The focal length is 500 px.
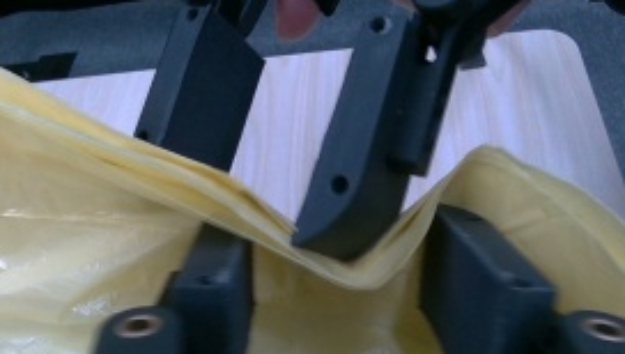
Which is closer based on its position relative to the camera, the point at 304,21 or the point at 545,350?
the point at 545,350

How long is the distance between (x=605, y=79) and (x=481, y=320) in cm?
134.0

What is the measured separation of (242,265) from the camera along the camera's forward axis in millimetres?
83

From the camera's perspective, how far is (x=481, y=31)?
92 millimetres

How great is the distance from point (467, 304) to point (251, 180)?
0.313 meters

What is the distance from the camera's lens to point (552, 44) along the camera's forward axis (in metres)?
0.417

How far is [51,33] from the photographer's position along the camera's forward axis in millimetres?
1668

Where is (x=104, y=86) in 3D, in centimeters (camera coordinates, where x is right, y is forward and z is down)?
(-20.1, 48.0, -8.7)

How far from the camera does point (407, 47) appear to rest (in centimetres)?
8.6

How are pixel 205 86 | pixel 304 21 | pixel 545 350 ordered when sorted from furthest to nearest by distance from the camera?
pixel 304 21 → pixel 205 86 → pixel 545 350

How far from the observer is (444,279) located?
0.092 metres

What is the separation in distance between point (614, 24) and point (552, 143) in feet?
3.837

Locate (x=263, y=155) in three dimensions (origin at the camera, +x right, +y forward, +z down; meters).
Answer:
(-0.040, 0.399, -0.017)

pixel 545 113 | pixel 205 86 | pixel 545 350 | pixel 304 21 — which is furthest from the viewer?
pixel 545 113

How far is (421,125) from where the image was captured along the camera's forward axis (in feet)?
0.293

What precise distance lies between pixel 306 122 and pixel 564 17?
1.202 metres

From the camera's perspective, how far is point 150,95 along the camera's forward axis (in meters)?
0.094

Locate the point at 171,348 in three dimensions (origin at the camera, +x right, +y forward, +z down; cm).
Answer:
(-1.8, 6.0, 2.1)

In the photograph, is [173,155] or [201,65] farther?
[201,65]

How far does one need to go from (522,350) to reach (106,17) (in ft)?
6.012

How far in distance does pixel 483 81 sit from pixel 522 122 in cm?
5.0

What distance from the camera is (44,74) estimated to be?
1.542 m

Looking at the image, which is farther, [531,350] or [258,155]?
[258,155]
